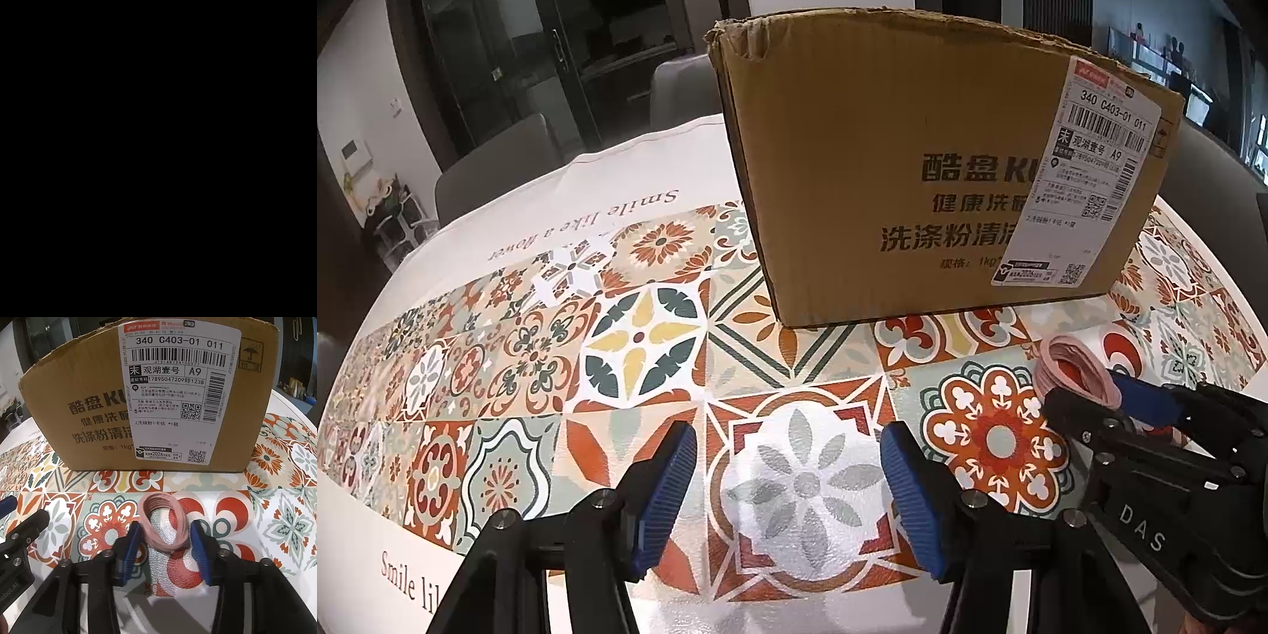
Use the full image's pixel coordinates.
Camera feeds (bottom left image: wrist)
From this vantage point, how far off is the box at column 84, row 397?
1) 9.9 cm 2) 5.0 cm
1
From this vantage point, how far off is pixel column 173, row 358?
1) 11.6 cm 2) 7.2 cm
2
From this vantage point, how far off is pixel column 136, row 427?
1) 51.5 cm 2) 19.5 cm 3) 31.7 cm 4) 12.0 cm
4
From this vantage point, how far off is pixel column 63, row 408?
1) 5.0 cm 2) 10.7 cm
2
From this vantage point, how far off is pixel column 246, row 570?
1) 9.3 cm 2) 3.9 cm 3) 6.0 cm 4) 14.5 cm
3
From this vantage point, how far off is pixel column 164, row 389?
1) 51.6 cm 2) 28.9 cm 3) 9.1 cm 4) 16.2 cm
3
